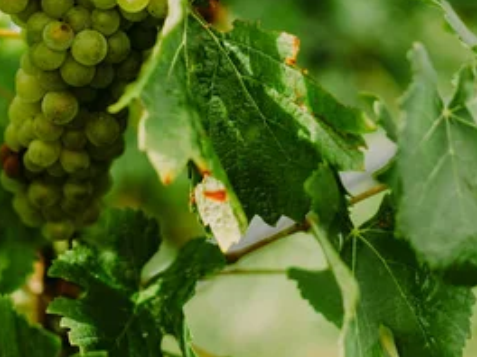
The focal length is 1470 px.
(1) How far away from the viewer does the bunch of green grapes sit? (in mm)
Solution: 634 mm
(2) How far away from the viewer does the green leaf at <450, 184> sit? (in mm)
Solution: 580 mm
(3) How far away from the viewer does pixel <62, 105> sit? (in mm)
Solution: 646 mm
(4) How far away from the viewer does pixel <411, 329> sit? (in mm)
Solution: 628 mm
